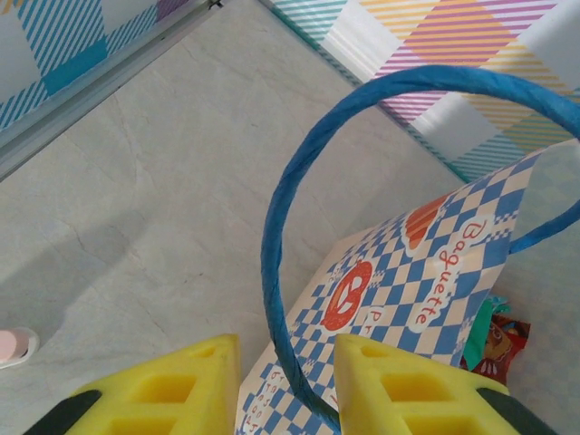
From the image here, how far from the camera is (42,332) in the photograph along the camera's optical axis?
0.291 meters

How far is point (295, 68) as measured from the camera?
47.5 centimetres

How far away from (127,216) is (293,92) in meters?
0.257

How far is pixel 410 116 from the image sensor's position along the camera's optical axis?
20.49 inches

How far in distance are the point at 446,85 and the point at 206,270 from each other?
0.310m

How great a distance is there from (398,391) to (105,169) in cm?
35.1

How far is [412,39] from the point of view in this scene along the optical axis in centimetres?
43.9

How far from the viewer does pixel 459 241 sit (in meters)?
0.154

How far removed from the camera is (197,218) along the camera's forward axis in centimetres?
36.6

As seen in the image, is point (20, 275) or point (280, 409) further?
point (20, 275)

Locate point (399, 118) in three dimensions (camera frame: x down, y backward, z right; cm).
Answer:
(-15.0, -52.9, 17.0)

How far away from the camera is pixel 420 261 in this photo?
0.170 m

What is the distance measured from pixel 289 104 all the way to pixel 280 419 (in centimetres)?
36.4

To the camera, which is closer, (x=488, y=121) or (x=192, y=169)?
(x=192, y=169)

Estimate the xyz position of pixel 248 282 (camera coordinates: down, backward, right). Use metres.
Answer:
(0.065, -0.366, -0.037)

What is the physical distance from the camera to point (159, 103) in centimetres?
38.8

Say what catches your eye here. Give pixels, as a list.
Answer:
- blue handle (272,227)

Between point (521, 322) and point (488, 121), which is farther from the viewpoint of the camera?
point (488, 121)
